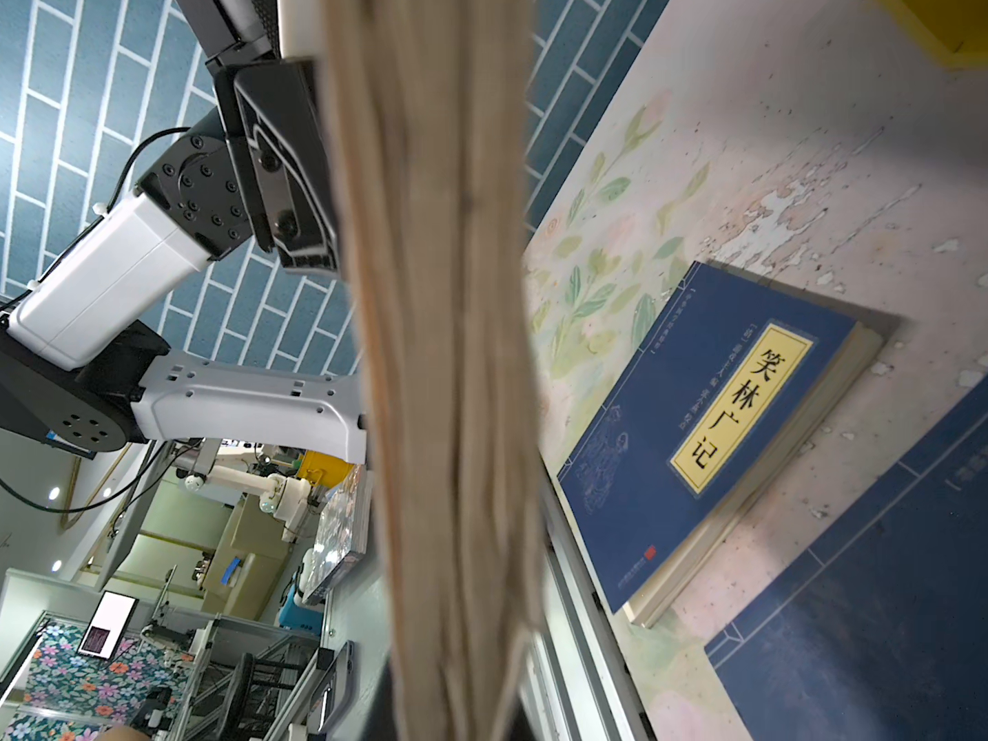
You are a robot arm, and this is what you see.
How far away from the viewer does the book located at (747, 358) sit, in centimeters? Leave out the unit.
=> 25.7
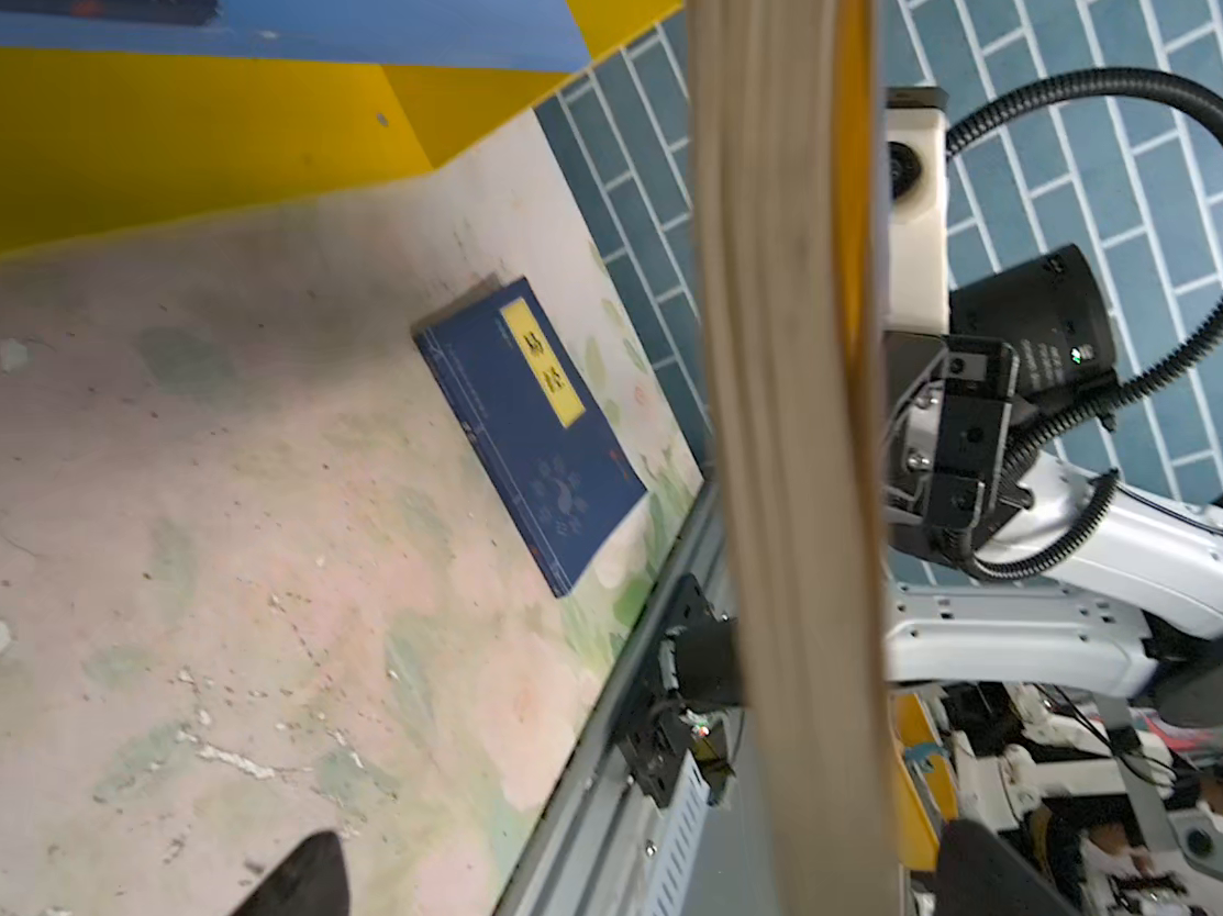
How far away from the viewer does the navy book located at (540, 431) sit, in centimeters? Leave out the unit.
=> 51.8
